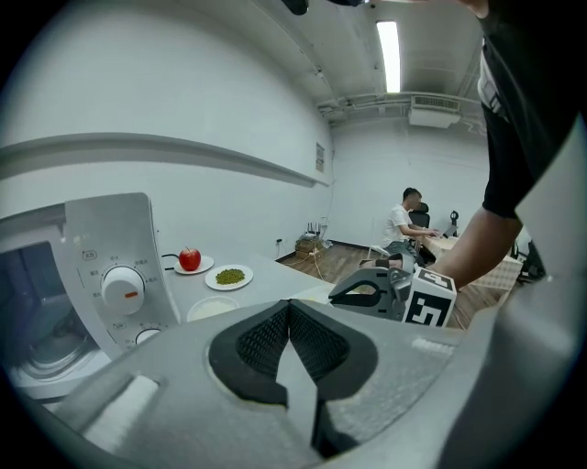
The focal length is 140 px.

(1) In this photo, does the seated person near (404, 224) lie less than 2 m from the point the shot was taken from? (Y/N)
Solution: Y
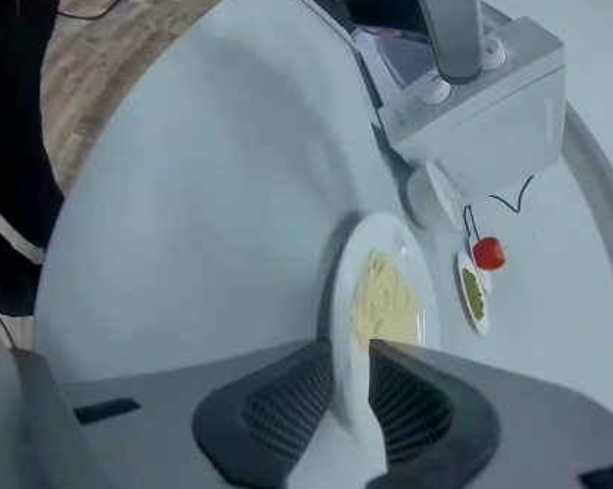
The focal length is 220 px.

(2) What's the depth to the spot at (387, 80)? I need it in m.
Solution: 0.31 m
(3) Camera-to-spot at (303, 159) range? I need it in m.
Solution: 0.16 m
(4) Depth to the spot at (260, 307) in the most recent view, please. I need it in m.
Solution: 0.10 m
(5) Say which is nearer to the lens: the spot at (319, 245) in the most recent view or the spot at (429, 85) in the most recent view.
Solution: the spot at (319, 245) in the most recent view
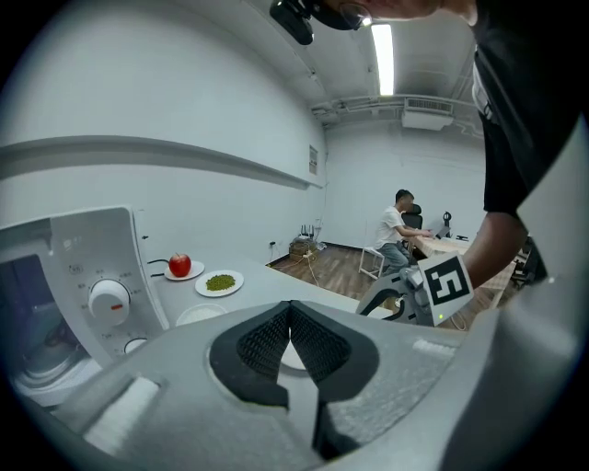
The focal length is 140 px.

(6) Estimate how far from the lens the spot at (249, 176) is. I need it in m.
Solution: 1.56 m
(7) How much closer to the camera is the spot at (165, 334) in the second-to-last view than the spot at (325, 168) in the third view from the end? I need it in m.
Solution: 2.76 m
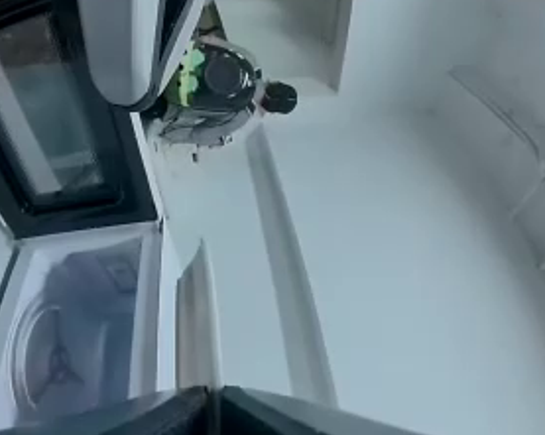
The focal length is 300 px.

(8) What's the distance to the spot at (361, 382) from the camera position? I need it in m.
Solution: 1.16 m
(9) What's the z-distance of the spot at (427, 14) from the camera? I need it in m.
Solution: 2.03 m
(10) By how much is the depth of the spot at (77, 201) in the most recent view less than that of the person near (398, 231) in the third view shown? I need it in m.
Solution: 1.11 m
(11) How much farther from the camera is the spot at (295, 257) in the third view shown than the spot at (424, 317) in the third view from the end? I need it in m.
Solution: 2.31 m
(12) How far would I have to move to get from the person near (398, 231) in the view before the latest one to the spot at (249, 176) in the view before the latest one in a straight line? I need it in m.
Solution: 1.94 m
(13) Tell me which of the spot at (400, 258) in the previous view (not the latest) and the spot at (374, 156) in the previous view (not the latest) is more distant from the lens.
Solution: the spot at (374, 156) in the previous view (not the latest)
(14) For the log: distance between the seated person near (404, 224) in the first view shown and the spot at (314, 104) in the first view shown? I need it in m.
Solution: 2.68 m
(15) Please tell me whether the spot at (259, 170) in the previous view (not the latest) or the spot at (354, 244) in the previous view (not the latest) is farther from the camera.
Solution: the spot at (354, 244) in the previous view (not the latest)
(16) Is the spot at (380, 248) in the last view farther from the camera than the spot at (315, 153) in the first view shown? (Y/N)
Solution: N
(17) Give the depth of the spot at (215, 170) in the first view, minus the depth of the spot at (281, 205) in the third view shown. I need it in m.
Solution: -1.00 m
